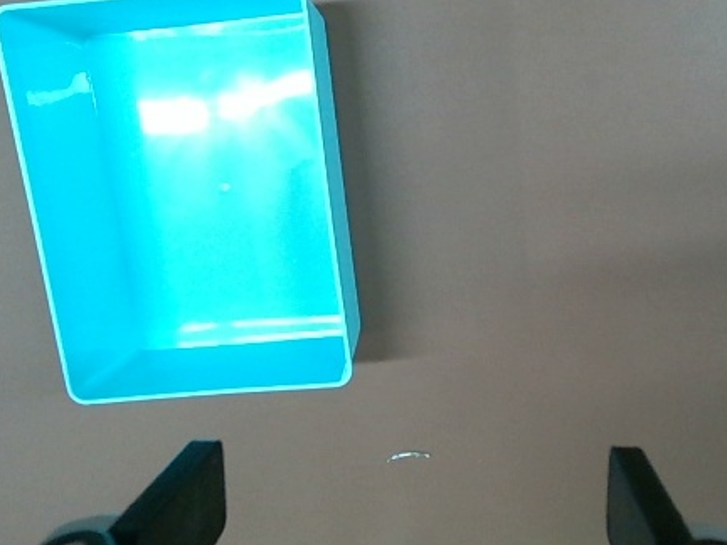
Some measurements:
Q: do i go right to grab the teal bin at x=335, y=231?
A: No.
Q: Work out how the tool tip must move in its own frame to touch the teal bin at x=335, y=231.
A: Left by 8.9 cm; up by 3.5 cm; forward by 36.6 cm.
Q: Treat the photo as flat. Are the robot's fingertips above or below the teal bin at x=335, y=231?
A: Below.
